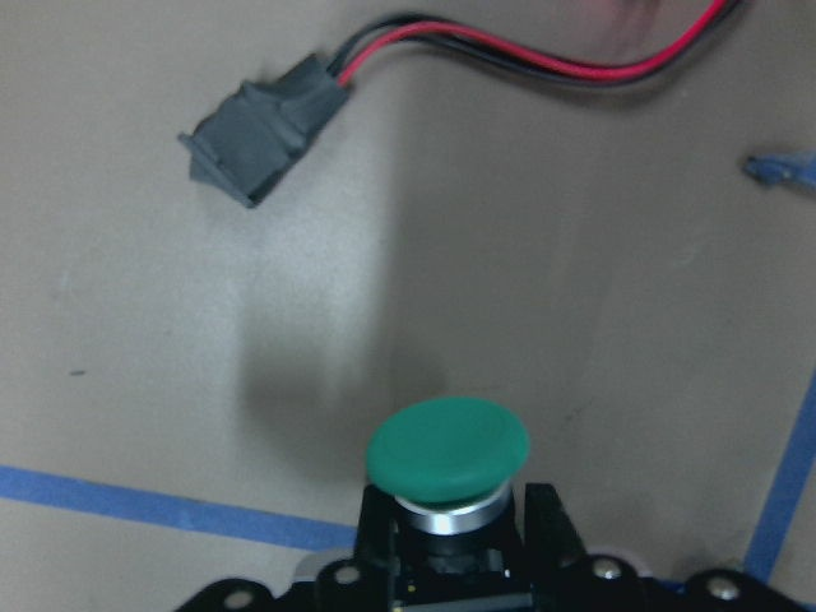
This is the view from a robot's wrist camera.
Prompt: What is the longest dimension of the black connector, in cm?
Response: Around 3.7 centimeters

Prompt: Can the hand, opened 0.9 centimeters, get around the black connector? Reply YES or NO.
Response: NO

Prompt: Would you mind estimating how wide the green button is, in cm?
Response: Around 3.7 centimeters

